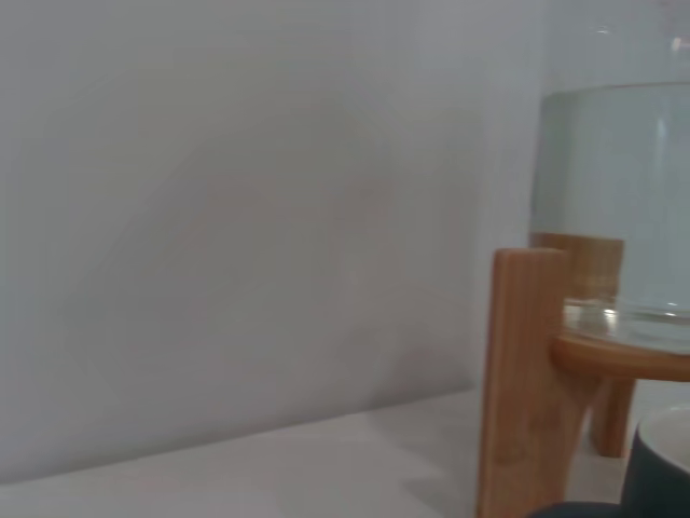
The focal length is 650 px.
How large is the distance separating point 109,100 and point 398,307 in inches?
10.25

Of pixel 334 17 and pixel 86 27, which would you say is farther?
pixel 334 17

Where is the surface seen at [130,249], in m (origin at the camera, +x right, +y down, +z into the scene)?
(-0.121, -0.007, 0.387)

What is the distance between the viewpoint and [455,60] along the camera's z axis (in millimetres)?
499

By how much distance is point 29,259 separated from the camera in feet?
1.169

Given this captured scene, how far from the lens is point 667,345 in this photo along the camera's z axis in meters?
0.299

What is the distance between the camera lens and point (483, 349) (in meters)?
0.572

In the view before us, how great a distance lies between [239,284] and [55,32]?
180 millimetres

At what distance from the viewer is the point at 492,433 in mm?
313

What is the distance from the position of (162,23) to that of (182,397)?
22.7 centimetres

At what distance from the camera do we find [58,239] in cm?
36.2

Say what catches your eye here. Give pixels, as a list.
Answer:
- cup [663,464]

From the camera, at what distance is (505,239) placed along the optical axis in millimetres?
570

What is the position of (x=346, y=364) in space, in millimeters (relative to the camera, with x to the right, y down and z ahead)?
(7, 77, 494)

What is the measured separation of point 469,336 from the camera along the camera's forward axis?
56.2 centimetres

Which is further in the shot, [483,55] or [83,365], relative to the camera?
[483,55]

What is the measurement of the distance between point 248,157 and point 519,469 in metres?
0.242

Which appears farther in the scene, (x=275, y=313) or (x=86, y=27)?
(x=275, y=313)
